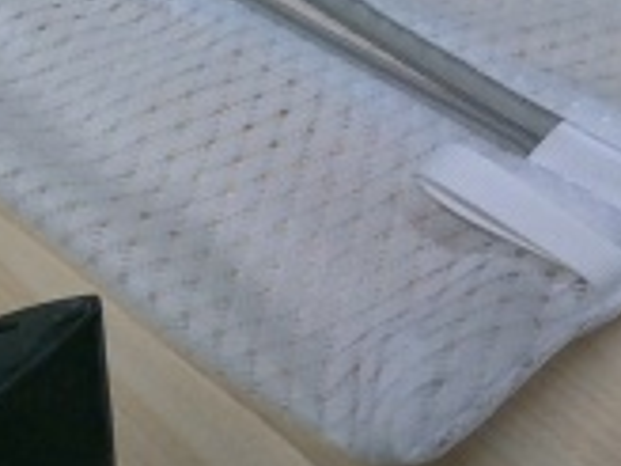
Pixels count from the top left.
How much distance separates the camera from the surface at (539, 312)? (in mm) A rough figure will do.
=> 131 millimetres
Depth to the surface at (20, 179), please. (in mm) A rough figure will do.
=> 158 millimetres
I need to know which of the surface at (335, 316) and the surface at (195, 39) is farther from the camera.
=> The surface at (195, 39)
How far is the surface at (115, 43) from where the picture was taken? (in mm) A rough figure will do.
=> 173 millimetres
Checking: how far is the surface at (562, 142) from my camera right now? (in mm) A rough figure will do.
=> 151 millimetres
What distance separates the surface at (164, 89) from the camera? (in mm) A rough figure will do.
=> 164 millimetres
